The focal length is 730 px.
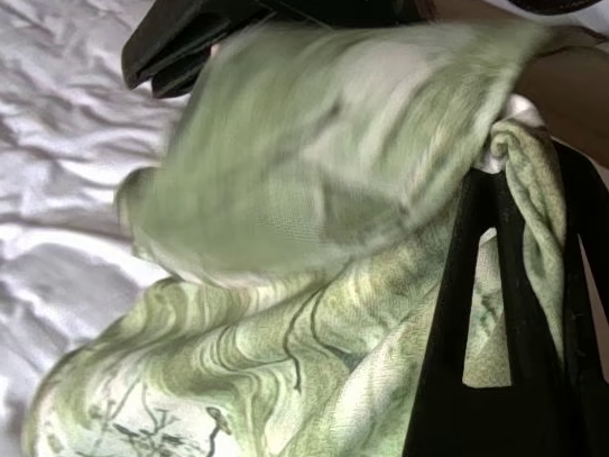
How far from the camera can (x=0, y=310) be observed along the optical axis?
25.39 inches

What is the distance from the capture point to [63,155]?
0.766 meters

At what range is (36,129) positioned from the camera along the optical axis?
79.9 centimetres

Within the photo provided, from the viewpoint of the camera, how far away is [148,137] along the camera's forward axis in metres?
0.763

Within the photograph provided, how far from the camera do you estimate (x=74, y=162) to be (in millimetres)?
756

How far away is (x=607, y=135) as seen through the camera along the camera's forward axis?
1344mm

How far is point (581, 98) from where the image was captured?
1.381 meters
